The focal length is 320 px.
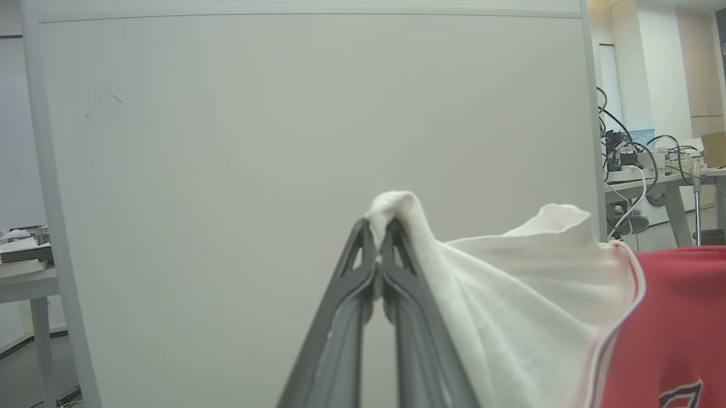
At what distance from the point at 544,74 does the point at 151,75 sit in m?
0.682

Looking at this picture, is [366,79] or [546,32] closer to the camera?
[366,79]

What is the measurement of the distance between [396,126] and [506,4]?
1.045 ft

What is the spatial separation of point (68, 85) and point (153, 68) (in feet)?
0.411

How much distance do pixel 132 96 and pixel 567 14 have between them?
78.6 centimetres

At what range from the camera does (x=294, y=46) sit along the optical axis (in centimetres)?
49.9

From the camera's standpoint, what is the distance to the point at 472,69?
0.572m

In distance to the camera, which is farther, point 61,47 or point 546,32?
point 546,32

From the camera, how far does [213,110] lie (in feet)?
1.592

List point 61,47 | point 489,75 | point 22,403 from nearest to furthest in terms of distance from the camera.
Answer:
point 61,47 → point 489,75 → point 22,403

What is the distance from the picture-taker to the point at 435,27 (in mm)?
550

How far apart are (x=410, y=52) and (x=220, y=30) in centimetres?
30.3

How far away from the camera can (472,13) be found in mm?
567

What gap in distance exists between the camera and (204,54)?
47.7 cm

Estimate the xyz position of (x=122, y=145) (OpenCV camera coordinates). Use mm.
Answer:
(-356, -87, 470)

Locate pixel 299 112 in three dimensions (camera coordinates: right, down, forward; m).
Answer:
(-0.099, -0.146, 0.509)

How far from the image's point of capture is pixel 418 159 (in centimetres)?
56.6

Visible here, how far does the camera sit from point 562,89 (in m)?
0.623

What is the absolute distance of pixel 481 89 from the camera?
581 millimetres

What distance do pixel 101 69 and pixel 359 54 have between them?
385 millimetres

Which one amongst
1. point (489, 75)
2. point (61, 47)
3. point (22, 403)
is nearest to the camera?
point (61, 47)

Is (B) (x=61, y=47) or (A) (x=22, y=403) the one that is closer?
(B) (x=61, y=47)

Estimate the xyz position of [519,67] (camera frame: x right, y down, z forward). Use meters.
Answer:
(0.295, -0.258, 0.595)
